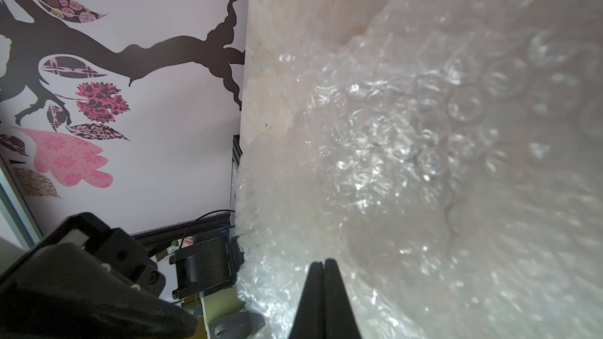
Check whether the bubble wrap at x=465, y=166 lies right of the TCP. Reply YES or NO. YES
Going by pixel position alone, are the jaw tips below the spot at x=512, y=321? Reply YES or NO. NO
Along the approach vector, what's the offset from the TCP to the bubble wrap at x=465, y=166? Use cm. 5.6
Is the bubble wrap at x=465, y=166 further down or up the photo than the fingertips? up
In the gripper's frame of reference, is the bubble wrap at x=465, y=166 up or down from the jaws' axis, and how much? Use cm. up 1.4
